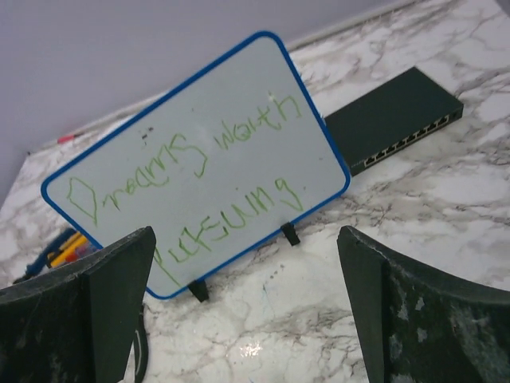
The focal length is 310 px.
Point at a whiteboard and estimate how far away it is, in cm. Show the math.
Pixel: (231, 157)
Edges: (99, 246), (312, 104)
Apparent span = sqrt((312 - 99)^2 + (246 - 104)^2) = 256 px
Real span ≈ 29.4 cm
Distance from the camera = focal length * real span / apparent span = 310 * 29.4 / 256 = 35.6 cm
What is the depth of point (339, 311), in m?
0.34
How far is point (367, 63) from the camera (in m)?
0.52
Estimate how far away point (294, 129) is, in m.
0.34
